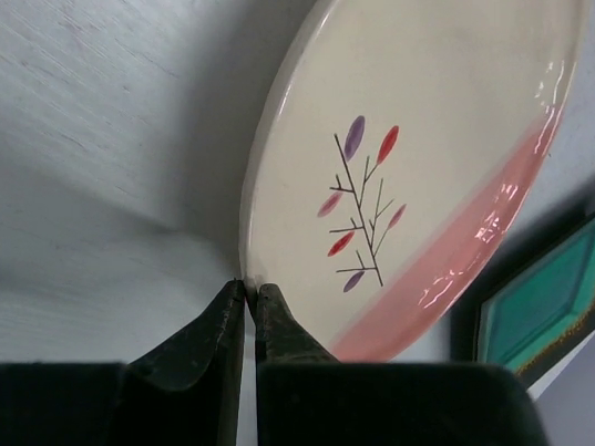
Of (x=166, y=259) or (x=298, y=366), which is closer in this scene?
(x=298, y=366)

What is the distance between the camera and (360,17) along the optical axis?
15.1 cm

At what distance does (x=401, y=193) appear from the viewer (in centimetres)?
20.9

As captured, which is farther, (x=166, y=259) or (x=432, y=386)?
(x=166, y=259)

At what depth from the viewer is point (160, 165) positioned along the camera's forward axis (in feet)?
0.48

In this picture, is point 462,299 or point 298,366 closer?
point 298,366

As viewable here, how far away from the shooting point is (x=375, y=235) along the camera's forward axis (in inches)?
8.36

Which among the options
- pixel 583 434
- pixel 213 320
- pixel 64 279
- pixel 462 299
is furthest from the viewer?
pixel 583 434

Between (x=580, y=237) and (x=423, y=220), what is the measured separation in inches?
8.13

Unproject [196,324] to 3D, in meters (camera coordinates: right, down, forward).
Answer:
(-0.024, 0.024, 0.099)

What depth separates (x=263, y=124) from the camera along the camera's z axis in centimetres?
14.8

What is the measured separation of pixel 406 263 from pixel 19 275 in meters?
0.18

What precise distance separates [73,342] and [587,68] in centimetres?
30.7

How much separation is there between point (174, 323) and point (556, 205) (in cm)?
29.5

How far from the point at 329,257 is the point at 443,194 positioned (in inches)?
2.98

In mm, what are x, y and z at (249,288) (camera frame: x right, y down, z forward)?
(-17, 23, 150)

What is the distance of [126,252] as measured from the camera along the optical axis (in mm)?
153

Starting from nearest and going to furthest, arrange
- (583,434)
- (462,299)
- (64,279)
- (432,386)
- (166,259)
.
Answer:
(432,386), (64,279), (166,259), (462,299), (583,434)

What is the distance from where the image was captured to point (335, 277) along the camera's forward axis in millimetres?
206

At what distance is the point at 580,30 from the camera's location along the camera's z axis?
0.23 m

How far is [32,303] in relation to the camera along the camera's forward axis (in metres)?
0.14

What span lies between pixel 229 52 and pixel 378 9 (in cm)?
5.4

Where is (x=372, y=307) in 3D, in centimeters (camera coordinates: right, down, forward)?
(4.0, 4.5, 23.5)
